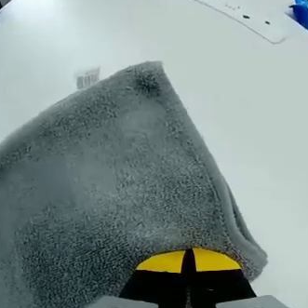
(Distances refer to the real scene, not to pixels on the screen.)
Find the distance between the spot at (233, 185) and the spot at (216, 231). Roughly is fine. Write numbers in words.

four centimetres

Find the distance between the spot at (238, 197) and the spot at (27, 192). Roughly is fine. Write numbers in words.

sixteen centimetres

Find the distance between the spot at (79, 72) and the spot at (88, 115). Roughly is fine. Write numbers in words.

seven centimetres

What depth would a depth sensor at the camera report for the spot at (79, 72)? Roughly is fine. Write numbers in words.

eighteen centimetres

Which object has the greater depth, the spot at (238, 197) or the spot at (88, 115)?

the spot at (88, 115)

